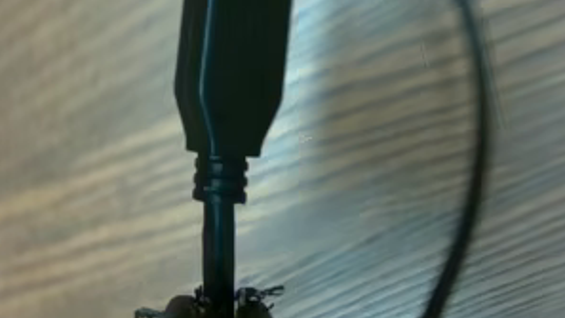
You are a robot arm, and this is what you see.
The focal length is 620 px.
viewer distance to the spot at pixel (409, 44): 23.2 cm
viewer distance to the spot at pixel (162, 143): 25.4 cm
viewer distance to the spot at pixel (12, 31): 25.3 cm
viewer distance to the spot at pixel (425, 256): 24.9 cm
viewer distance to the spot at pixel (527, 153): 23.5 cm
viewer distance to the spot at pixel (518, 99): 23.1 cm
